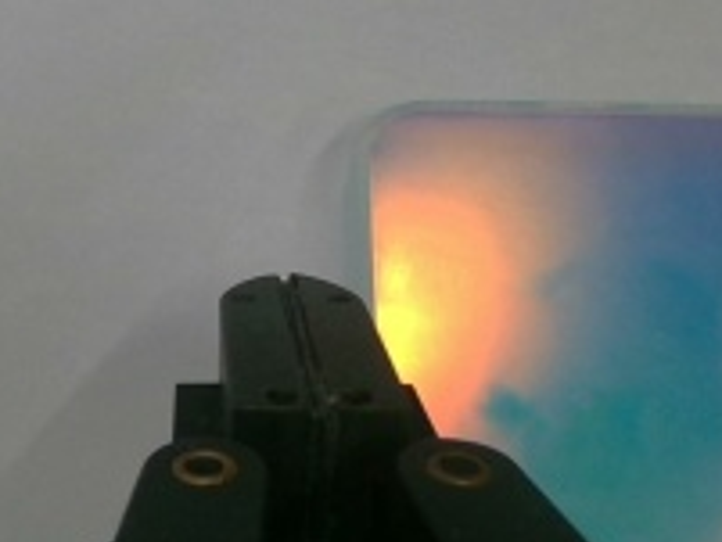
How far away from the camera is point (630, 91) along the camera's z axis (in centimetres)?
15.2

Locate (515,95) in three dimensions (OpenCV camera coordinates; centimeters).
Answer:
(2.6, -3.1, 14.8)

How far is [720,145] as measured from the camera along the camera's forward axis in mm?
146

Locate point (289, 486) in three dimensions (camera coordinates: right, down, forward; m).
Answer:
(-0.006, 0.019, 0.068)

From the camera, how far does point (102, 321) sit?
11.5cm

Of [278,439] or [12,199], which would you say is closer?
[278,439]

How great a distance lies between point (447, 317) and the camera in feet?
0.402

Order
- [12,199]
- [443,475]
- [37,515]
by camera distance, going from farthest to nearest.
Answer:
[12,199] > [37,515] > [443,475]

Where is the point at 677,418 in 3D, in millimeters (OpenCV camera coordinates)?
(43, 21, 120)

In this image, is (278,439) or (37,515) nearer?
(278,439)

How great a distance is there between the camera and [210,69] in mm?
143

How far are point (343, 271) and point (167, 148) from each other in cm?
3.8

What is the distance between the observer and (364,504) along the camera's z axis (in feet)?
0.228

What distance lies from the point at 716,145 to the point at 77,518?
0.395 feet

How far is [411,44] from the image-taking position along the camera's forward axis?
0.498 ft

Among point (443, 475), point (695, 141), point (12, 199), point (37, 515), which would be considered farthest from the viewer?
point (695, 141)

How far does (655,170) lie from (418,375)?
57 millimetres

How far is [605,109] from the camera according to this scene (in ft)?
0.488

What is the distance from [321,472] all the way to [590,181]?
0.088m

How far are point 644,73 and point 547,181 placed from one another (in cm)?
3.3

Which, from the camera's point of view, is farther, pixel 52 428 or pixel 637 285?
pixel 637 285

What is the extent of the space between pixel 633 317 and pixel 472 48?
5.8 centimetres

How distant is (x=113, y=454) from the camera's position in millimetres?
105
